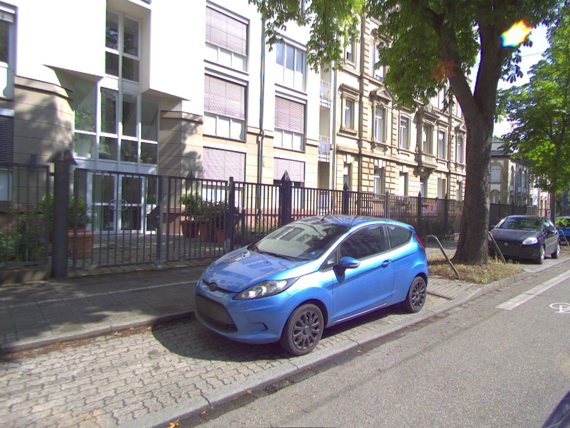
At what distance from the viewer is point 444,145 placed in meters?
29.4

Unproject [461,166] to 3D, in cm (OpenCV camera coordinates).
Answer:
(1590, -413, 3106)

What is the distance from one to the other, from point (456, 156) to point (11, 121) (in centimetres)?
3034

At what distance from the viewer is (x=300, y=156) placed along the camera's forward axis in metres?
18.4

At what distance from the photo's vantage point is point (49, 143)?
37.6ft

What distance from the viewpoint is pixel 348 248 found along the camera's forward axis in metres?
6.34

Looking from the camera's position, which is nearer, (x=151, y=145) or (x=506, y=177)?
(x=151, y=145)

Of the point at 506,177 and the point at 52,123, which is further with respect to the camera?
the point at 506,177

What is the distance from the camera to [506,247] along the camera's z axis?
10.7 m

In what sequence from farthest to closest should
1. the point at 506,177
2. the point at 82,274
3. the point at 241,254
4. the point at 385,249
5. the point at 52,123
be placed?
the point at 506,177
the point at 52,123
the point at 82,274
the point at 385,249
the point at 241,254

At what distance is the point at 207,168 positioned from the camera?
1505 cm

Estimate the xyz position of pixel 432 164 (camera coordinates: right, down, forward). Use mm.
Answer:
(11417, -3677, 26735)

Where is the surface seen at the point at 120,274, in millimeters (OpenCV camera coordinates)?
(-3165, 1123, 7024)

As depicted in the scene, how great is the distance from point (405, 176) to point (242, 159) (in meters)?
14.2

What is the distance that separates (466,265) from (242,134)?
11.2m

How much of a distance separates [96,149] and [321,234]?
1028 cm

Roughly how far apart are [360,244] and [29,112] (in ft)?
36.4

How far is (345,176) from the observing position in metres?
21.5

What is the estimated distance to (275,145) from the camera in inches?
694

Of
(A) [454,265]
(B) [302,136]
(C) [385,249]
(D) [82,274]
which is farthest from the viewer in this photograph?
(B) [302,136]

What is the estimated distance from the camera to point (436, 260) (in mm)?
8927

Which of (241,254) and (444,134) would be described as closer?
(241,254)

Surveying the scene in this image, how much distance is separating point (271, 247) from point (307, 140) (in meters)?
14.3
